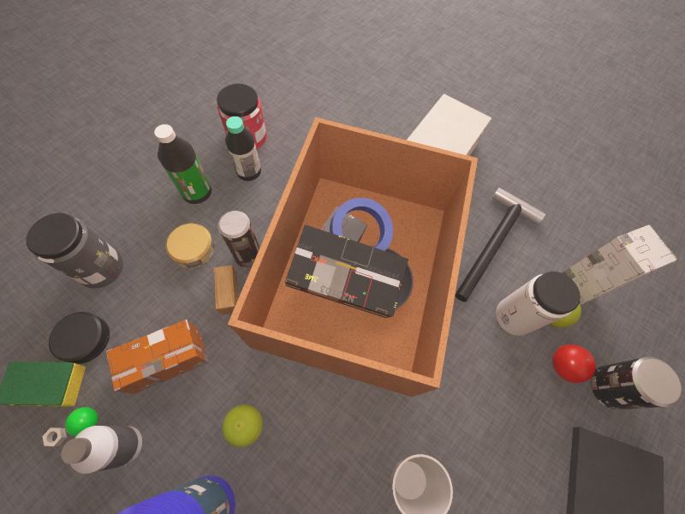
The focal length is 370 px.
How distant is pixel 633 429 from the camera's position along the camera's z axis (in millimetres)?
645

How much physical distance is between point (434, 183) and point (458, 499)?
0.55 metres

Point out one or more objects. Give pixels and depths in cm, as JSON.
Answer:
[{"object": "box", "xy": [620, 263], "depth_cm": 59.5}, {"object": "hammer", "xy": [497, 238], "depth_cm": 75.9}, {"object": "bottle", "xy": [182, 165], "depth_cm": 68.2}]

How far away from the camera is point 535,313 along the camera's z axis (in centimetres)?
59.7

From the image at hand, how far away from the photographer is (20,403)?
58.4 centimetres

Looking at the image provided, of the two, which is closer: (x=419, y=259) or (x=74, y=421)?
(x=74, y=421)

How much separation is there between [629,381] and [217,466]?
2.168 feet

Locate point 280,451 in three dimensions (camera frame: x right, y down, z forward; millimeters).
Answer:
(-101, 316, 608)

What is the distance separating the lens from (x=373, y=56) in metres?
1.00

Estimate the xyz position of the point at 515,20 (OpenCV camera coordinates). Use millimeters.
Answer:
(507, -692, 1091)

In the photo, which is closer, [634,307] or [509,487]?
[509,487]

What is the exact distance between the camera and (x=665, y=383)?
22.46 inches

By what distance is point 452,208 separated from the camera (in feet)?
2.33

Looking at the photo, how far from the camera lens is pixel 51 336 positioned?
2.075ft

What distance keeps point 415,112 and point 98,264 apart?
0.76 meters

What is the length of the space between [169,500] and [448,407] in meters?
0.44

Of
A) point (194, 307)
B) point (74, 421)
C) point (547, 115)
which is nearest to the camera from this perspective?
point (74, 421)

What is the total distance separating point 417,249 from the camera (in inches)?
30.15
